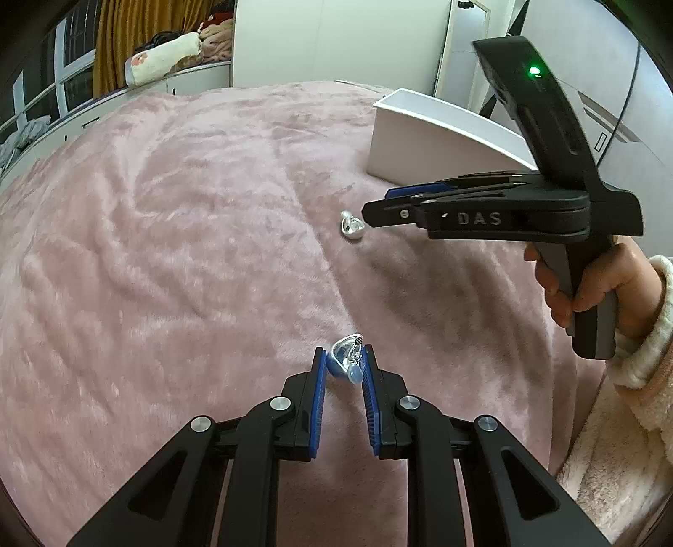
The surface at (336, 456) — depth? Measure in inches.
4.4 inches
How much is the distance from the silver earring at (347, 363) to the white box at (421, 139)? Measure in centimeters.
24.6 centimeters
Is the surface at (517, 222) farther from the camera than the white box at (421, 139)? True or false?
false
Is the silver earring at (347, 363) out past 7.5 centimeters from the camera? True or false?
true
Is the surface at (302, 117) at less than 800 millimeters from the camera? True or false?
true
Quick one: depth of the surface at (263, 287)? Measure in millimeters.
159 millimeters
